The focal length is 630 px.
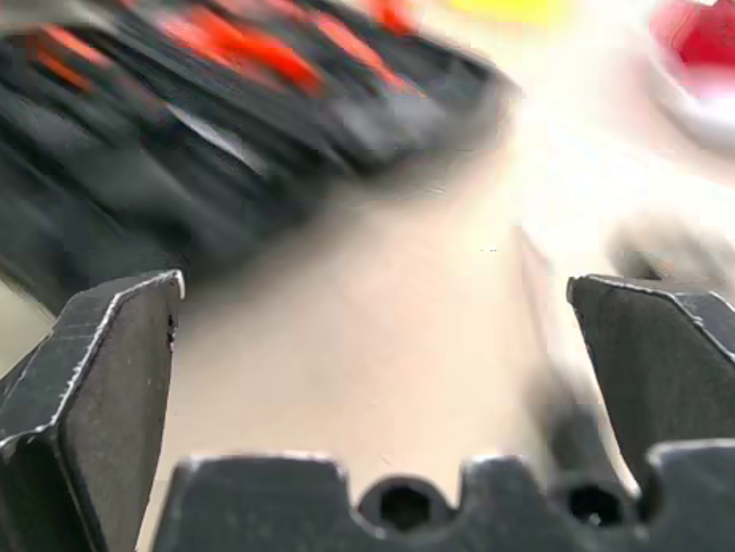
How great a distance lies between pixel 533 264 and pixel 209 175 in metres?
0.153

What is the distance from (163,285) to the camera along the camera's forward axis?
9.4 centimetres

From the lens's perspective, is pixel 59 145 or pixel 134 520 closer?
pixel 134 520

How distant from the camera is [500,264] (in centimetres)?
29.0

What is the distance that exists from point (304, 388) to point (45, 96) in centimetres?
22.6

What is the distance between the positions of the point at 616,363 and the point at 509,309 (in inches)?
7.05

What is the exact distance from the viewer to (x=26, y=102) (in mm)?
319

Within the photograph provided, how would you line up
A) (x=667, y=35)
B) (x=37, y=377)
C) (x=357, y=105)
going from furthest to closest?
(x=667, y=35)
(x=357, y=105)
(x=37, y=377)

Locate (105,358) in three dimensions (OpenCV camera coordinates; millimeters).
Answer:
(-28, 9, 67)

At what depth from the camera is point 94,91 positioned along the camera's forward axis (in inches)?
12.91

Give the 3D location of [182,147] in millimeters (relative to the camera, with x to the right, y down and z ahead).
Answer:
(-89, -62, 300)

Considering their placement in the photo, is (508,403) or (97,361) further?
(508,403)

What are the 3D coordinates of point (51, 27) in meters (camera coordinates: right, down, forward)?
(-0.192, -0.152, 0.373)

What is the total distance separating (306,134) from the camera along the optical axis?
307 millimetres

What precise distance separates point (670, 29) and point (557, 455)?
38.7cm

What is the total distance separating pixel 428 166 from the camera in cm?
32.2

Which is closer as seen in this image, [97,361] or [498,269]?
[97,361]

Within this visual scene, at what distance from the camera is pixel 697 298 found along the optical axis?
0.252ft

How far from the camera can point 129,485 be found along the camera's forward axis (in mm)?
72

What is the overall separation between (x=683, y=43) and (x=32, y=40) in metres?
0.433

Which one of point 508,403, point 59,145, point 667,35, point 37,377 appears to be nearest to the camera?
point 37,377

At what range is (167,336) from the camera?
3.72 inches
